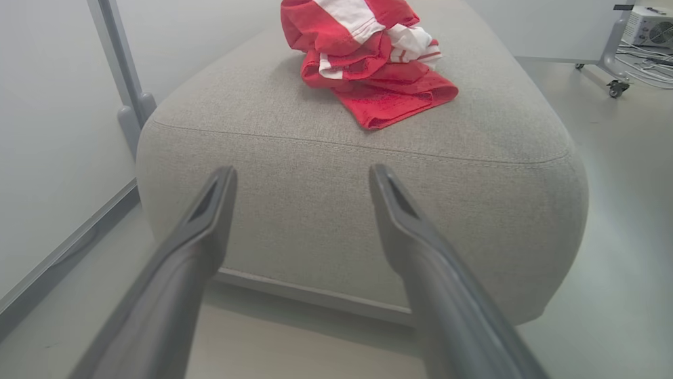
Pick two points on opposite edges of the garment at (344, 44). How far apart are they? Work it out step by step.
Real span ≈ 13.7 cm
Endpoints: (301, 71), (408, 6)
Apparent span = √((408 − 301)² + (71 − 6)²) = 125 px
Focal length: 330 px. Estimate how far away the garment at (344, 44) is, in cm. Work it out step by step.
Distance = focal length × real span / apparent span = 330 × 13.7 / 125 = 36.2 cm
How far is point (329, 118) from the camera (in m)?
0.379
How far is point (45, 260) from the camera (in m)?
0.571
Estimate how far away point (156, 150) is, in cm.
43.2
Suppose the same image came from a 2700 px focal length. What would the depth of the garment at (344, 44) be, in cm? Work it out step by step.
Distance = focal length × real span / apparent span = 2700 × 13.7 / 125 = 295.9 cm
